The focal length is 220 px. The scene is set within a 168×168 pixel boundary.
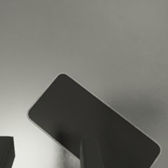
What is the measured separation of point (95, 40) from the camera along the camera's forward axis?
27.5 centimetres

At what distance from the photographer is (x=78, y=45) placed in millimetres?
272

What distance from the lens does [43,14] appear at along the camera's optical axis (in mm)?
279

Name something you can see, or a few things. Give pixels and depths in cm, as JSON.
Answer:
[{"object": "phone", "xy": [96, 119], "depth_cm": 24.2}]

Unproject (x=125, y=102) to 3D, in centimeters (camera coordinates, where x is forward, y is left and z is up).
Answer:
(25.8, -4.8, -2.2)

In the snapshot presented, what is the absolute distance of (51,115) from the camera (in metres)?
0.24

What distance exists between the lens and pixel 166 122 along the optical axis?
0.26m

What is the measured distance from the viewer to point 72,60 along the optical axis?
26.6 centimetres

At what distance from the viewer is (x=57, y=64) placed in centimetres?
26.4

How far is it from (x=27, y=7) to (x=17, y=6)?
0.01m

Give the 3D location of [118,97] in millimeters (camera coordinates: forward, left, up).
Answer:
(259, -40, -16)

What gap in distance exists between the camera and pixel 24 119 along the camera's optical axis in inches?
9.62
